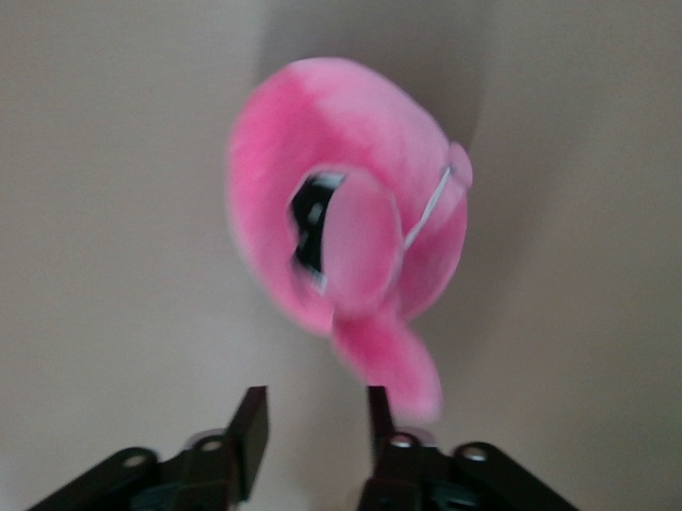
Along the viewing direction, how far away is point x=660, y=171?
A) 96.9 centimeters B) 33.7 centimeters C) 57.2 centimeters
B) 33.7 centimeters
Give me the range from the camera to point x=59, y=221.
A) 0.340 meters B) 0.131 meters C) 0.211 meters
A) 0.340 meters
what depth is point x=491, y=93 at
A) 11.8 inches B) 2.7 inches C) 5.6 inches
A) 11.8 inches
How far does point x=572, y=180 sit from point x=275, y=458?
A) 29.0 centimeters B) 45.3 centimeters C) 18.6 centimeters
B) 45.3 centimeters
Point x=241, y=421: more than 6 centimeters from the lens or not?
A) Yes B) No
A) Yes
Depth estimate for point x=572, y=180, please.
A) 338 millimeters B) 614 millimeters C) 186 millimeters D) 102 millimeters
A) 338 millimeters
